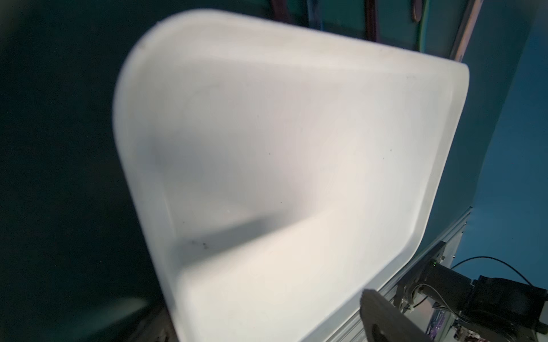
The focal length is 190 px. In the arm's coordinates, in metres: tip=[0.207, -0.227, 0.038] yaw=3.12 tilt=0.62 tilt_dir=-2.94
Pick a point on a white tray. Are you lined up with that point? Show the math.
White tray: at (284, 131)
Spot straight below the gripper: (250, 259)
Gap right in the image ≈ 0.020 m
Gap up in the image ≈ 0.068 m
Image right, in the arm's axes = (cos(yaw), sin(yaw)) = (cos(3.12), sin(3.12)) = (-1.000, 0.022)
Image up, in the arm's axes = (-sin(yaw), cos(yaw)) = (-0.022, -1.000)
Move = gap right × image right + gap up × image up = 0.020 × (-1.000, 0.022) + 0.068 × (-0.022, -1.000) = (-0.021, -0.068) m
Goal = tip + move = (0.207, -0.227) + (-0.021, -0.068) = (0.186, -0.295) m
Distance to move = √((-0.021)² + (-0.068)²) = 0.071 m
Lined up (within 0.02 m)? 0.071 ≥ 0.02, so no
